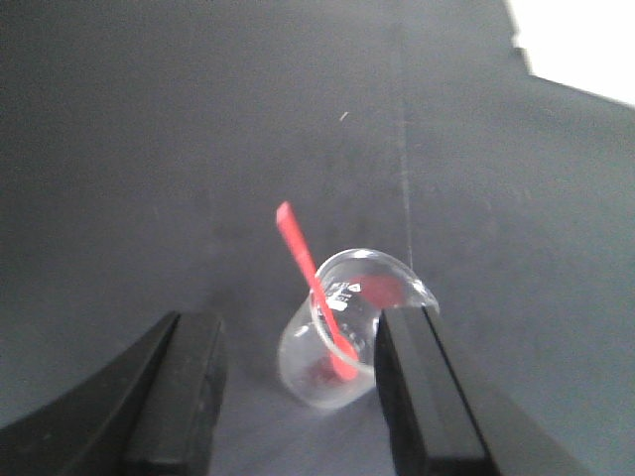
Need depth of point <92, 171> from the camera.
28 cm

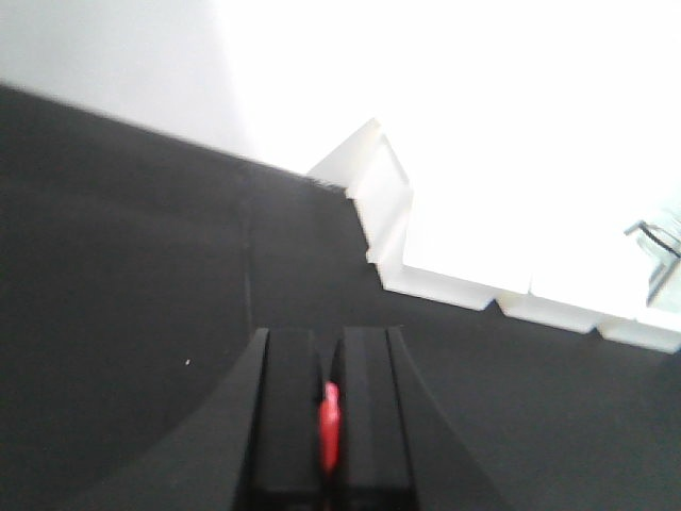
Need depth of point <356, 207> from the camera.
67 cm

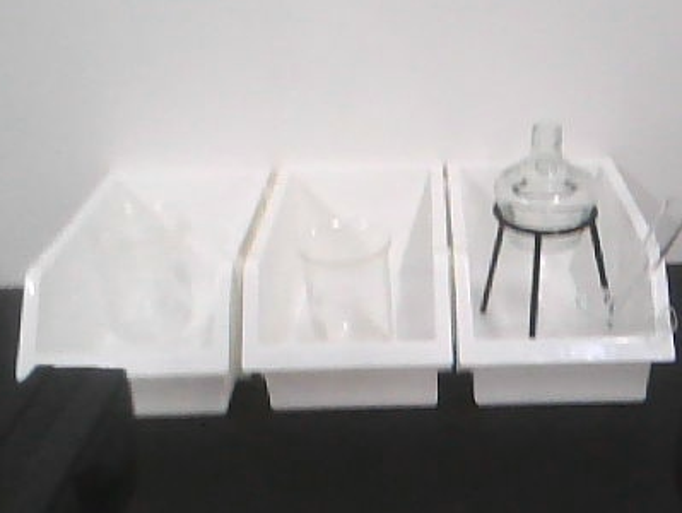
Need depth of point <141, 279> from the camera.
78 cm

